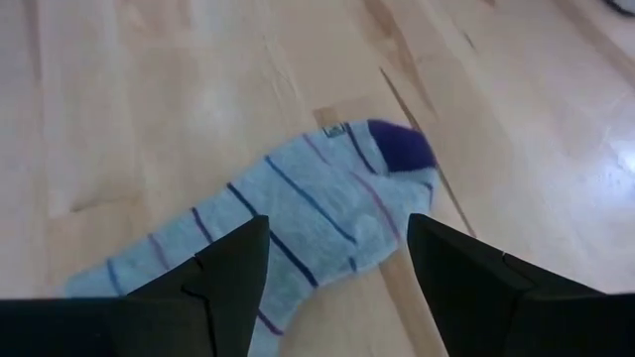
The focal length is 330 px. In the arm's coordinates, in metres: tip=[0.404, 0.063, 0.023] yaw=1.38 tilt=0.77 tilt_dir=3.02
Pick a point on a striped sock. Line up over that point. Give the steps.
Striped sock: at (299, 223)
Going straight down, the gripper lands at: (345, 249)
Gap right in the image ≈ -0.018 m
Gap up in the image ≈ 0.011 m
Image right, in the arm's axes = (cos(yaw), sin(yaw)) = (cos(1.38), sin(1.38)) = (0.190, 0.982)
Image up, in the arm's axes = (-sin(yaw), cos(yaw)) = (-0.982, 0.190)
Move = gap right × image right + gap up × image up = -0.018 × (0.190, 0.982) + 0.011 × (-0.982, 0.190) = (-0.014, -0.016) m
New position = tip + move = (0.404, 0.063) + (-0.014, -0.016) = (0.390, 0.047) m
Length of the move = √((-0.014)² + (-0.016)²) = 0.021 m
Lined up before moving (within 0.02 m)? 0.021 ≥ 0.02, so no
